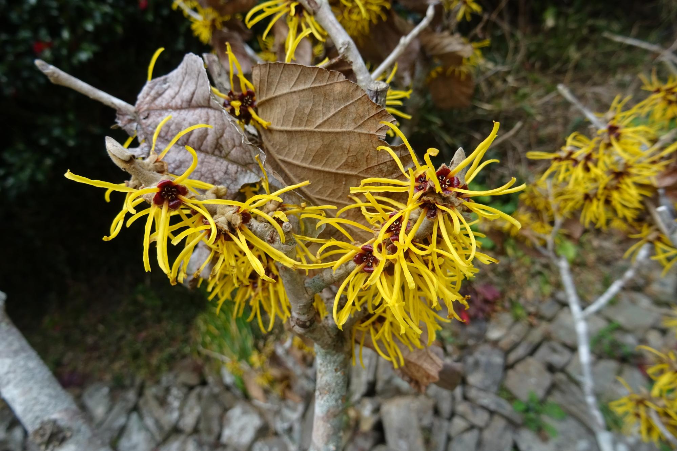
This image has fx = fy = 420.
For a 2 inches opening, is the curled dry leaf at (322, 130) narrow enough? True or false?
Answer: True
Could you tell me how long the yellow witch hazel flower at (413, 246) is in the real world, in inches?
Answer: 2.2 inches
